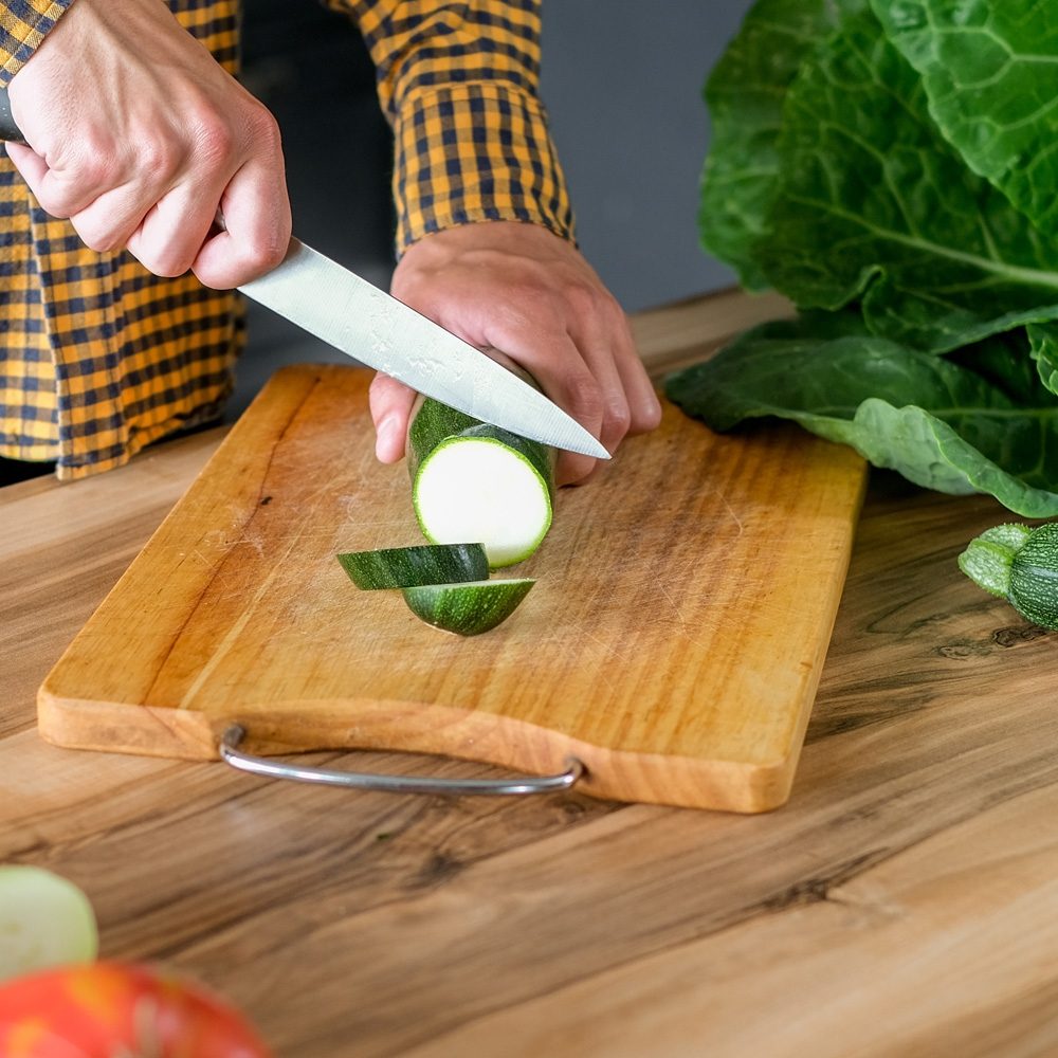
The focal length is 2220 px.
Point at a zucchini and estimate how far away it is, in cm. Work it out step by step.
Location: (479, 484)
Edges: (412, 420), (541, 541)
Span in pixels = √((541 - 412)² + (541 - 420)²) = 177 px
Actual span ≈ 6.8 cm
Depth = focal length · actual span / span in pixels = 2220 · 6.8 / 177 = 85.3 cm
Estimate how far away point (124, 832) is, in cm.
74.7
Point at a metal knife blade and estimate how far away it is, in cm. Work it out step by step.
Location: (411, 347)
Edges: (271, 271), (607, 458)
Span in pixels = √((607 - 271)² + (458 - 271)²) = 385 px
Actual span ≈ 15.2 cm
Depth = focal length · actual span / span in pixels = 2220 · 15.2 / 385 = 87.6 cm
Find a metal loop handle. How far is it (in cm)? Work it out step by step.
Location: (388, 781)
Edges: (223, 759), (569, 787)
Span in pixels = √((569 - 223)² + (787 - 759)²) = 347 px
Actual span ≈ 11.8 cm
Depth = focal length · actual span / span in pixels = 2220 · 11.8 / 347 = 75.5 cm
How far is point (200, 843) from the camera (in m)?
0.742
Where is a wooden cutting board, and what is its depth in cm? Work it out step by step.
Location: (553, 683)
Edges: (90, 620), (833, 607)
Span in pixels = √((833 - 90)² + (620 - 607)²) = 743 px
Actual span ≈ 27.5 cm
Depth = focal length · actual span / span in pixels = 2220 · 27.5 / 743 = 82.2 cm
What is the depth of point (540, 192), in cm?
102.4
